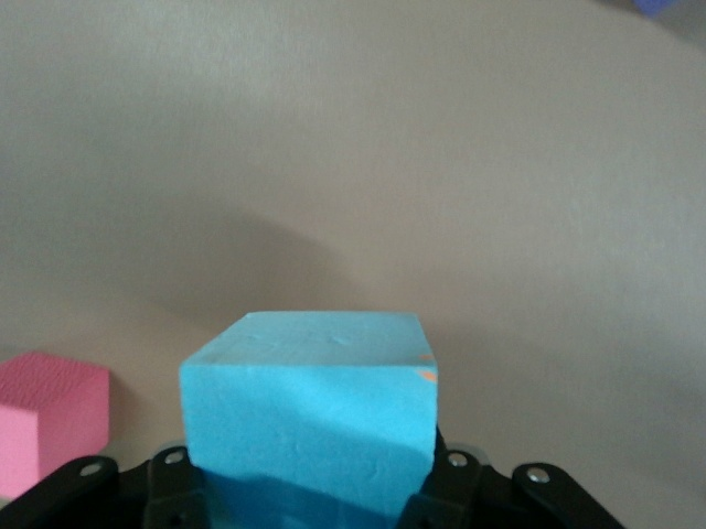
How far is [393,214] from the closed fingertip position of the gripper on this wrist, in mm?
125

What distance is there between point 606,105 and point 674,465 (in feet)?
0.707

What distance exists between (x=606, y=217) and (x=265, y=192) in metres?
0.189

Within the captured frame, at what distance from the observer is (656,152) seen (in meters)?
0.219

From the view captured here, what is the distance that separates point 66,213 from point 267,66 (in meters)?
0.155

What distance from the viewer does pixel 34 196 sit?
26.4cm

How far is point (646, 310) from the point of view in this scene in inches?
9.33

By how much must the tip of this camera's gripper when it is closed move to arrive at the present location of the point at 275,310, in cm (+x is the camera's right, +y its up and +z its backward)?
(-3.9, 3.7, -9.8)

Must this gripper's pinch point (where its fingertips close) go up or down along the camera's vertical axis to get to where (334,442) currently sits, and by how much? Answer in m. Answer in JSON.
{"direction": "up", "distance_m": 0.023}

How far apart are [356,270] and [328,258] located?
1.8 cm

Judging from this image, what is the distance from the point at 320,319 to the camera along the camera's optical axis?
0.140 meters

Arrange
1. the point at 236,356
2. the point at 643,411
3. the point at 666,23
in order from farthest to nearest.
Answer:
the point at 643,411, the point at 666,23, the point at 236,356

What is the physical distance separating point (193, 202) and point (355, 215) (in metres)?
0.097

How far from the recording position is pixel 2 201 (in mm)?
267

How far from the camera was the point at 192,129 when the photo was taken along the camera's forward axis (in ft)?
0.799

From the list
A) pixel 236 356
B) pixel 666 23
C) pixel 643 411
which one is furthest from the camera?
pixel 643 411

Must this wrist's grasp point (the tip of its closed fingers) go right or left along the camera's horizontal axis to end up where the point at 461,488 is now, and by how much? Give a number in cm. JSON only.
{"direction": "right", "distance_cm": 3.5}

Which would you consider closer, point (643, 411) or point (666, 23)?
point (666, 23)

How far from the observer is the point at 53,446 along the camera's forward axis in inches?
9.81

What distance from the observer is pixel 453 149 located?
23.0cm

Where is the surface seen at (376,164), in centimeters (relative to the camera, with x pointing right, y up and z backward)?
(1.1, 5.8, -23.6)

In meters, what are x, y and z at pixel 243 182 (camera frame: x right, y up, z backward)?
(-0.065, 0.050, -0.247)

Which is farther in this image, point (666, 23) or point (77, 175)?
point (77, 175)

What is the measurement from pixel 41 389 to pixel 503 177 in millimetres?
296

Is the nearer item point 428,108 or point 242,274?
point 428,108

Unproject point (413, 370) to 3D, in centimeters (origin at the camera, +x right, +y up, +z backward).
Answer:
(1.2, -2.2, -9.4)

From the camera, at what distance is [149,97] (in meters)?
0.242
